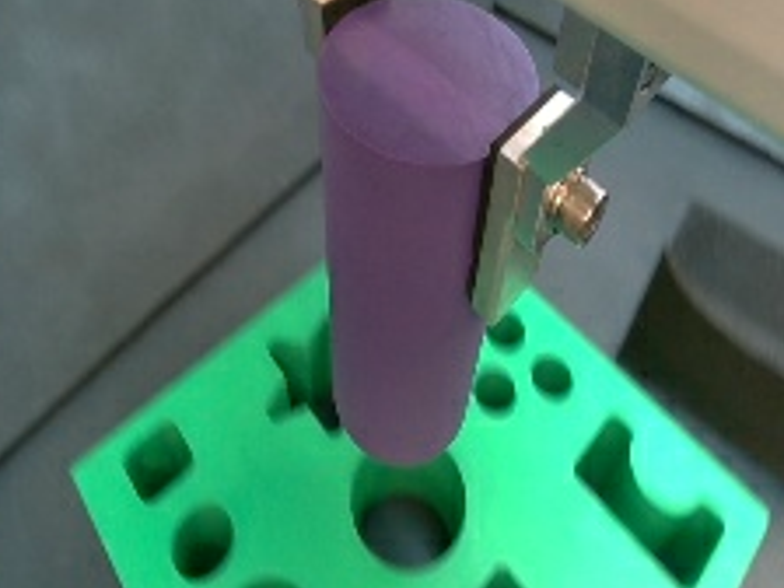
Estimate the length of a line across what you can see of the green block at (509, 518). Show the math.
Actual span ≈ 30.5 cm
Opposite edges: (96, 518), (764, 518)
Span in pixels = 764 - 96 = 668 px
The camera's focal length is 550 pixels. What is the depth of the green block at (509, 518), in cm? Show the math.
Distance = focal length * actual span / span in pixels = 550 * 30.5 / 668 = 25.1 cm
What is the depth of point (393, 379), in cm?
15.2
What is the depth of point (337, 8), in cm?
13.3
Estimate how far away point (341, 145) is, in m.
0.12
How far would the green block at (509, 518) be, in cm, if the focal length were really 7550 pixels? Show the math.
Distance = focal length * actual span / span in pixels = 7550 * 30.5 / 668 = 344.7 cm
